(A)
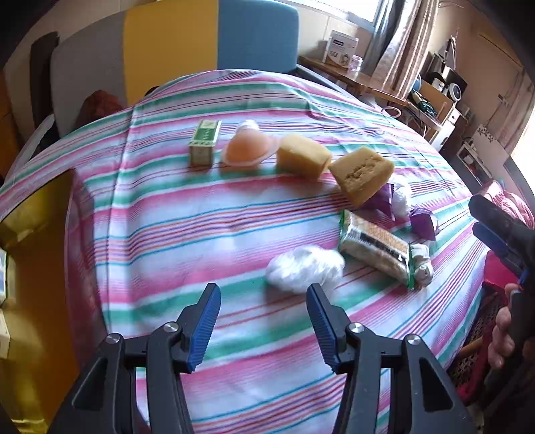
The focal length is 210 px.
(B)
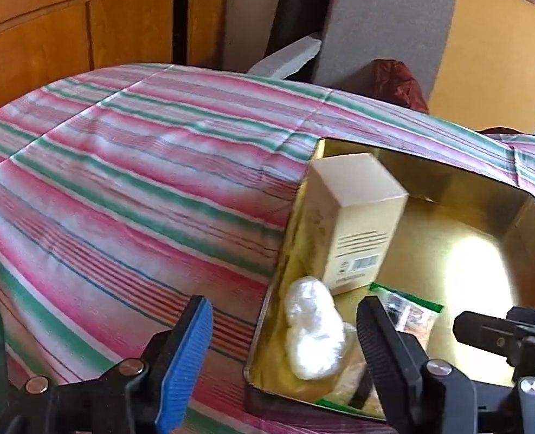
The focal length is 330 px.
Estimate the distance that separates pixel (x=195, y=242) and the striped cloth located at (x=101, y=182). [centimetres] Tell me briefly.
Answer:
Close to 14.7 centimeters.
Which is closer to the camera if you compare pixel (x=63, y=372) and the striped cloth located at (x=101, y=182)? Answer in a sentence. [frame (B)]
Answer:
Pixel (x=63, y=372) is in front.
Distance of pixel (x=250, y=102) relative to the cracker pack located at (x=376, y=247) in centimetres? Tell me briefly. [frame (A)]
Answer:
33.2 centimeters
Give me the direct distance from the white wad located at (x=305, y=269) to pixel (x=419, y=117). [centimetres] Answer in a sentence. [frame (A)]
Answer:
It comes to 182.2 centimeters.
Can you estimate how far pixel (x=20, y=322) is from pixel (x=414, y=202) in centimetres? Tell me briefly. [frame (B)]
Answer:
Approximately 41.5 centimeters.
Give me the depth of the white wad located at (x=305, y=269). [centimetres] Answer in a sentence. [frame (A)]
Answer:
It's 15.5 centimeters away.
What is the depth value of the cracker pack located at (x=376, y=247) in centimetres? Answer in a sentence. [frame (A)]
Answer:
The depth is 18.9 centimeters.
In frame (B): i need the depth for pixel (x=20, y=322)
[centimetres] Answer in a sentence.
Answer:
The camera is 20.8 centimeters from pixel (x=20, y=322).
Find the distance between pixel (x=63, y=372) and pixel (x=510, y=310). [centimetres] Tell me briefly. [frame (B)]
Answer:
Around 32.6 centimeters.
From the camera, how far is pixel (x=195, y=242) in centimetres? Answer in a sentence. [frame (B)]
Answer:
I'd estimate 29.5 centimeters.
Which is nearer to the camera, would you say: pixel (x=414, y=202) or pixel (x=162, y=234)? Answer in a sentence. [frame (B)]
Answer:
Pixel (x=162, y=234) sits closer.
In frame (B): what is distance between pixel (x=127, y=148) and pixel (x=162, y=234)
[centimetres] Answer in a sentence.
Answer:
It comes to 16.9 centimeters.
